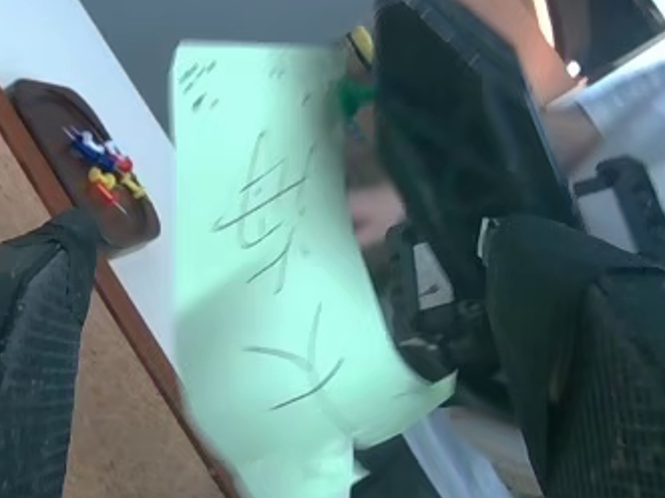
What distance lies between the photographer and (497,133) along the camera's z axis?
0.13 metres

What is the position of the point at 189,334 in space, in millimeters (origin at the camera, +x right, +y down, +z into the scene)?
(-25, 15, 138)

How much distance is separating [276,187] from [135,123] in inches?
15.21

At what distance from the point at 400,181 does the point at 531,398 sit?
0.06 m

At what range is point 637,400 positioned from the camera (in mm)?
73

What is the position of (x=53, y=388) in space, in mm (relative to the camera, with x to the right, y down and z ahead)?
(-29, 15, 80)

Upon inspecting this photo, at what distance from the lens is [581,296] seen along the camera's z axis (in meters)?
0.08

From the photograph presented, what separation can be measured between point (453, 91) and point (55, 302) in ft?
0.25

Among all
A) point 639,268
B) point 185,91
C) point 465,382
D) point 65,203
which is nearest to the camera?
point 639,268

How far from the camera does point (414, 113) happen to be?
0.445 ft

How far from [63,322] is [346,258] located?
0.235 feet

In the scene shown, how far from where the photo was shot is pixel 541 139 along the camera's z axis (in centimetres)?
13.6

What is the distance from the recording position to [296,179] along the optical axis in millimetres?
140

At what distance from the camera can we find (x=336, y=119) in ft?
0.47

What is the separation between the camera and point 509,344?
3.96 inches

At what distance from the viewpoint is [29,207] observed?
0.27 meters

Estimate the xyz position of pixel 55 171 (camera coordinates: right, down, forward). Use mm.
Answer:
(-113, -31, 313)

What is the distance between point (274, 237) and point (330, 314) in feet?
0.06

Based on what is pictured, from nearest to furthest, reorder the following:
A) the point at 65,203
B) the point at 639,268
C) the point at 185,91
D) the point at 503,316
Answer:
the point at 639,268 < the point at 503,316 < the point at 185,91 < the point at 65,203

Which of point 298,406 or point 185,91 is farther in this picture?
point 298,406

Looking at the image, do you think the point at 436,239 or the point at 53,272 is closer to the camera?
the point at 53,272

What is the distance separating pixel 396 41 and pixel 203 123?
0.03 meters

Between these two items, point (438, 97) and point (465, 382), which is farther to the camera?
point (465, 382)
